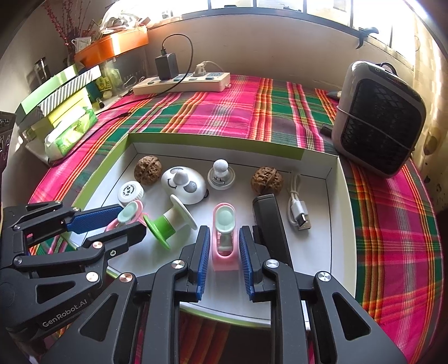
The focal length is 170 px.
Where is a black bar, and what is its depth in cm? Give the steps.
Position in the image: (269, 224)
Endpoints: (258, 236), (284, 230)
Size in the image = √((284 − 258)² + (236 − 230)²) = 27 px
Physical size ≈ 1.8 cm
Distance from the camera = focal length × physical size / size in the image = 170 × 1.8 / 27 = 11.3 cm
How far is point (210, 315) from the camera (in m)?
0.07
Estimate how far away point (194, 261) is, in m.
0.08
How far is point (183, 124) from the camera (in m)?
0.24
